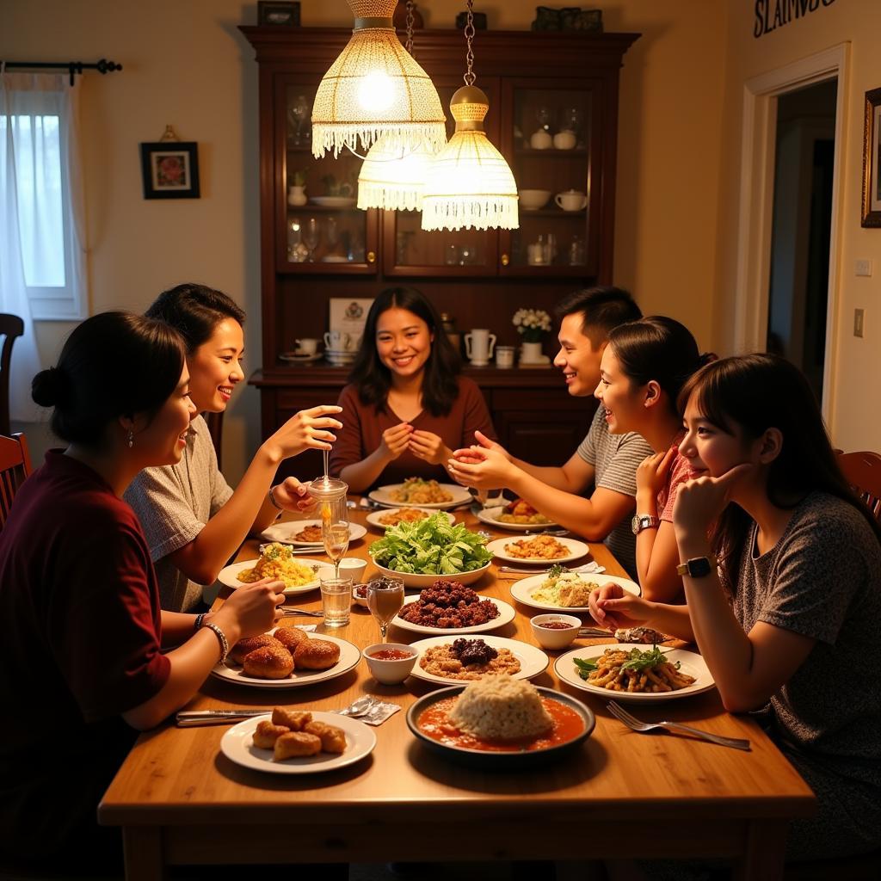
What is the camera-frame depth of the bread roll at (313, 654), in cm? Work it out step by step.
Edges: (292, 654), (339, 654)
Actual size across the view ≈ 7.7 cm
Apparent size = 339 − 292 = 47 px
Focal length ≈ 1070 px
Depth = focal length × actual size / apparent size = 1070 × 7.7 / 47 = 175.3 cm
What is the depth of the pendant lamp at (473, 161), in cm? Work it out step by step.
Edges: (470, 85), (469, 229)
Actual size across the view ≈ 32.4 cm
Apparent size = √((470 − 469)² + (229 − 85)²) = 144 px
Depth = focal length × actual size / apparent size = 1070 × 32.4 / 144 = 240.8 cm
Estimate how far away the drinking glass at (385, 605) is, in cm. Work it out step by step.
Edges: (385, 577), (385, 642)
Actual size across the view ≈ 11.2 cm
Apparent size = 642 − 577 = 65 px
Depth = focal length × actual size / apparent size = 1070 × 11.2 / 65 = 184.4 cm
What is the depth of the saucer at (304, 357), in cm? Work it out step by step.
Edges: (279, 357), (322, 358)
Actual size across the view ≈ 19.6 cm
Apparent size = √((322 − 279)² + (358 − 357)²) = 43 px
Depth = focal length × actual size / apparent size = 1070 × 19.6 / 43 = 487.7 cm
